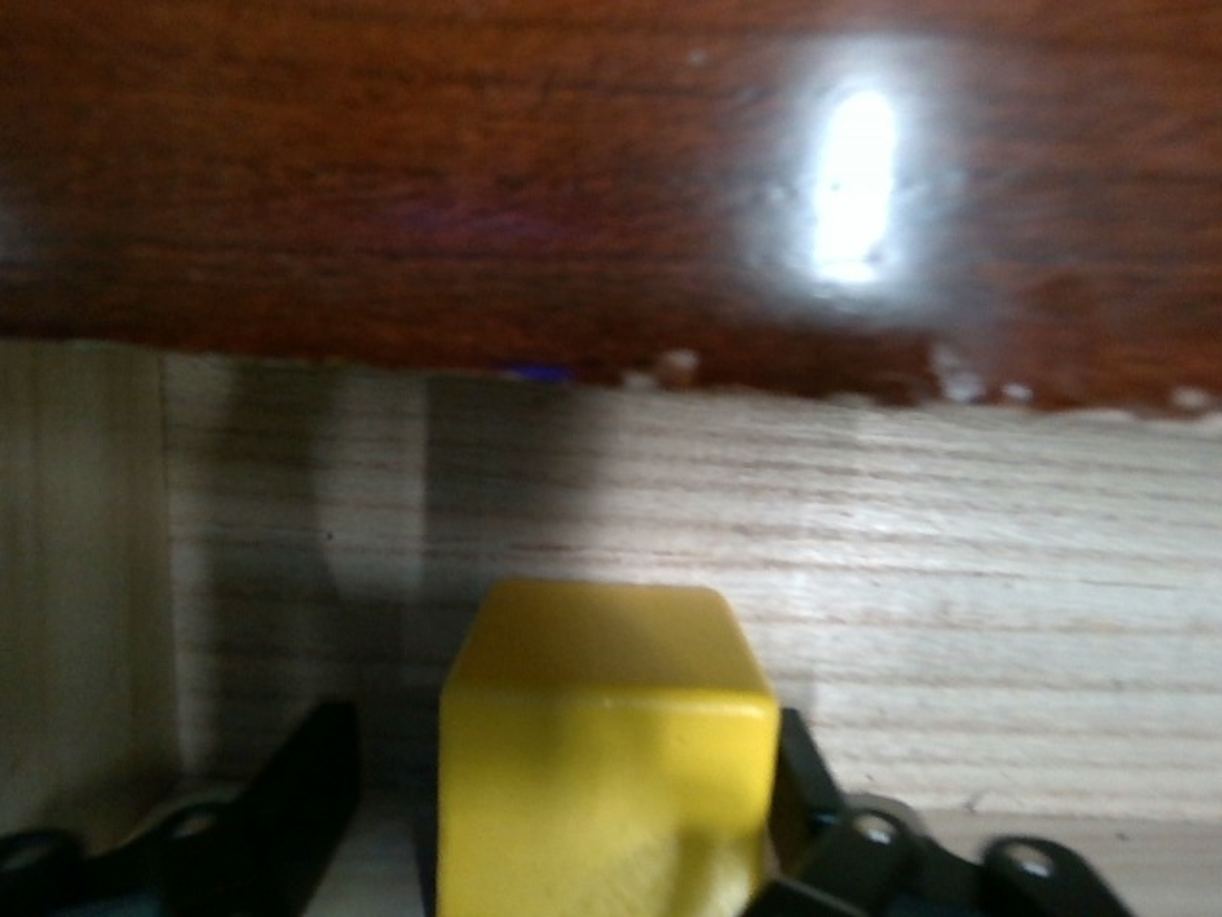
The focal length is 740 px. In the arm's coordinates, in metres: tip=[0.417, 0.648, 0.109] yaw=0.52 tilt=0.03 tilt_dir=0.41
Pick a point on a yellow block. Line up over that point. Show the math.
Yellow block: at (602, 746)
Spot straight below the gripper: (567, 730)
Offset right in the picture ≈ 0.007 m
Offset up in the picture ≈ 0.025 m (measured in the arm's xy plane; from this camera angle, the point appears below the landing spot)
Picture right, in the arm's axes = (cos(yaw), sin(yaw)) = (cos(0.52), sin(0.52)) = (0.868, 0.497)
Picture up, in the arm's axes = (-sin(yaw), cos(yaw)) = (-0.497, 0.868)
Move = offset right × picture right + offset up × picture up = 0.007 × (0.868, 0.497) + 0.025 × (-0.497, 0.868) = (-0.006, 0.025) m
Goal = tip + move = (0.417, 0.648) + (-0.006, 0.025) = (0.411, 0.673) m
Length of the move = √((-0.006)² + 0.025²) = 0.026 m
Already lined up (within 0.02 m)? 0.026 ≥ 0.02, so no
